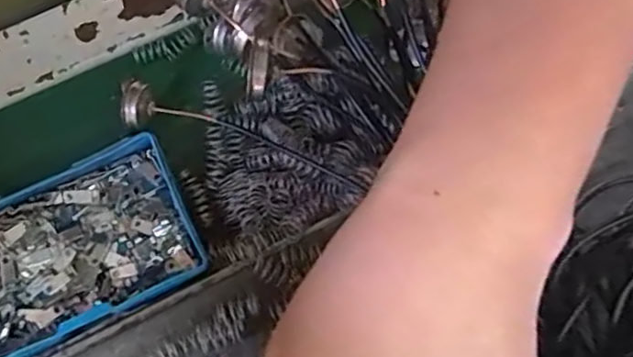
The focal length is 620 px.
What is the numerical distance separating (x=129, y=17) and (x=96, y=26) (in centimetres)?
1.8

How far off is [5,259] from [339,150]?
0.16m

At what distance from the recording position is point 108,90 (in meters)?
0.31

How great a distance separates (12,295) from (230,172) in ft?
0.38

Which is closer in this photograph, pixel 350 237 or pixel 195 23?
pixel 350 237

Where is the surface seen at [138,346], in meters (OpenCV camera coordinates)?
(-0.076, 0.070, 0.262)

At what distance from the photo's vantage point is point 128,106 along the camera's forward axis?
0.29m

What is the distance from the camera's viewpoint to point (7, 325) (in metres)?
0.27

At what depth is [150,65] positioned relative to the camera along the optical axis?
12.26 inches

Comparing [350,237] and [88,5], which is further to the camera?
[88,5]

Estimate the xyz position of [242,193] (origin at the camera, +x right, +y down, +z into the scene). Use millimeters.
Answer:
(-35, 6, 287)

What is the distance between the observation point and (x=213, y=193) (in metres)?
0.30

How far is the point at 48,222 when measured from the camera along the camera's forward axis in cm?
28.6

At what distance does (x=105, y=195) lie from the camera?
0.29 m

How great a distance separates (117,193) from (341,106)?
4.61 inches

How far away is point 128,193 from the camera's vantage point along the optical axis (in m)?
0.29

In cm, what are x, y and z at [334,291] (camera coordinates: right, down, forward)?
(0.4, 3.2, 18.3)

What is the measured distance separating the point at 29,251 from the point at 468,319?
0.20m

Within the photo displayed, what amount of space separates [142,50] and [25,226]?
10.5cm

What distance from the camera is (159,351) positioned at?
26.2cm
